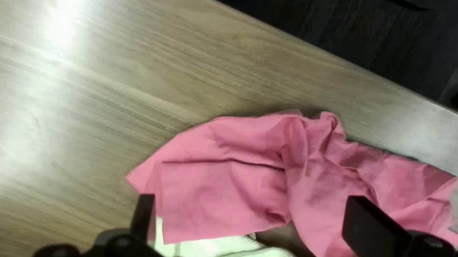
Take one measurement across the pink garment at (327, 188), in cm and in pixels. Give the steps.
Physical span: about 34.5 cm
Edge pixels: (141, 164), (450, 204)
Apparent span = sqrt((450 - 141)^2 + (204 - 164)^2) = 312 px
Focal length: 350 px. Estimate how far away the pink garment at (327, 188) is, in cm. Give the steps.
Depth = focal length * physical span / apparent span = 350 * 34.5 / 312 = 38.7 cm
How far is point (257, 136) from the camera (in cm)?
37.2
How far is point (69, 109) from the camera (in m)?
0.36
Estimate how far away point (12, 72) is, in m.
0.35
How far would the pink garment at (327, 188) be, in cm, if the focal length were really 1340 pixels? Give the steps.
Depth = focal length * physical span / apparent span = 1340 * 34.5 / 312 = 148.2 cm
